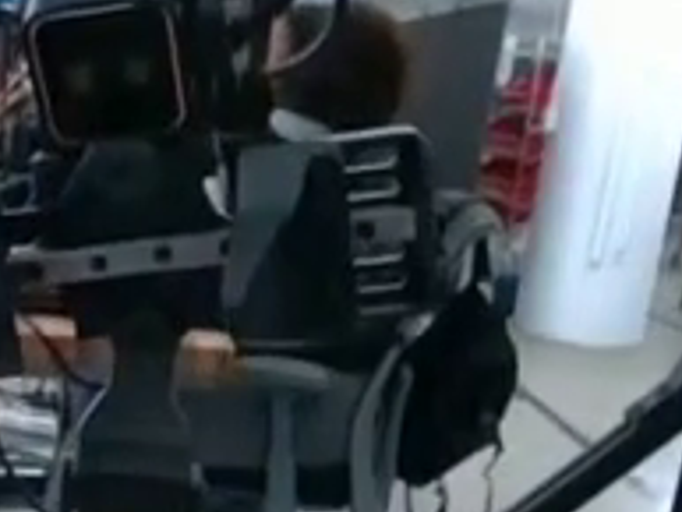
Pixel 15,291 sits 376 millimetres from the camera.
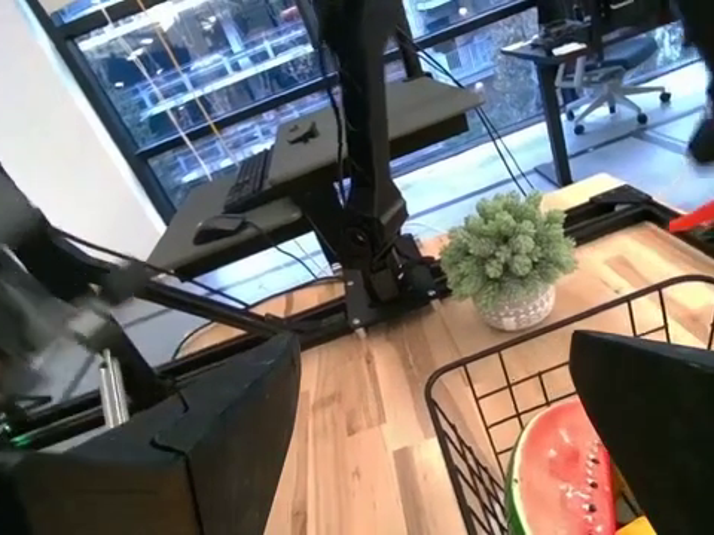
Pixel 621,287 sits 523 millimetres from the camera.
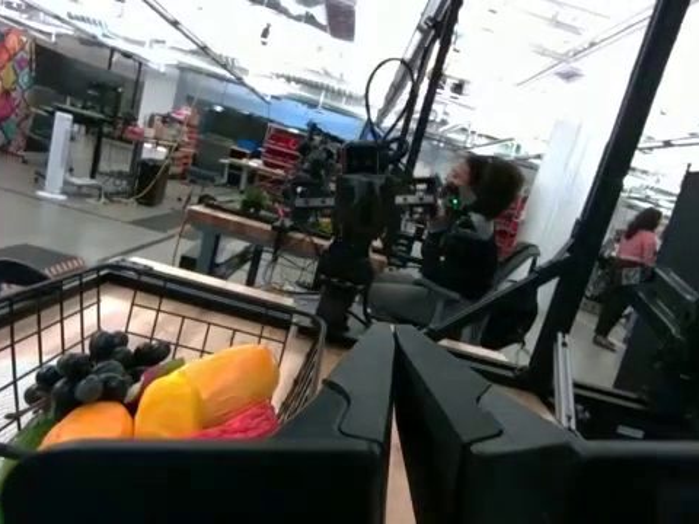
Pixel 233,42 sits 5084 millimetres from the camera.
